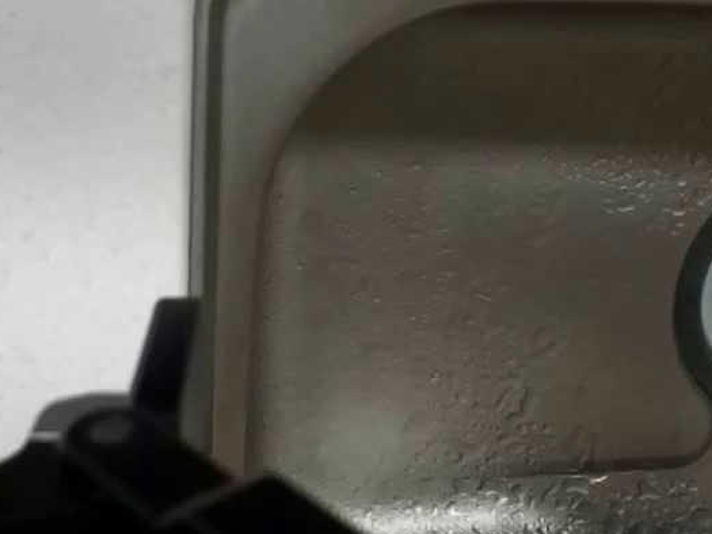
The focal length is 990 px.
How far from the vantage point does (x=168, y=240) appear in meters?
0.379

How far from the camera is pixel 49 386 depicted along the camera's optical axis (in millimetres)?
391

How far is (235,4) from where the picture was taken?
358 millimetres

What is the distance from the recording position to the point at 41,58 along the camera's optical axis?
349mm

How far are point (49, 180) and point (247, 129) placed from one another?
77 mm

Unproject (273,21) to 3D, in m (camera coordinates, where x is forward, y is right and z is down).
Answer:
(0.365, -0.031, -0.092)

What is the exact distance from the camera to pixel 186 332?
0.142m

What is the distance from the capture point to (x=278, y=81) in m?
0.372

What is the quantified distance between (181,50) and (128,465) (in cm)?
27.1

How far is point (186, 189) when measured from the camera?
374 mm

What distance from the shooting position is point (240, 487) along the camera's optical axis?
0.098 m

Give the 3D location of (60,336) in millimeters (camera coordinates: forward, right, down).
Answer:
(384, -116, 27)

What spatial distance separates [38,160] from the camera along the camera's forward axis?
1.184ft

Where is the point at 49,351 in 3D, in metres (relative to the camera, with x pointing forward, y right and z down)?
(0.386, -0.121, 0.033)
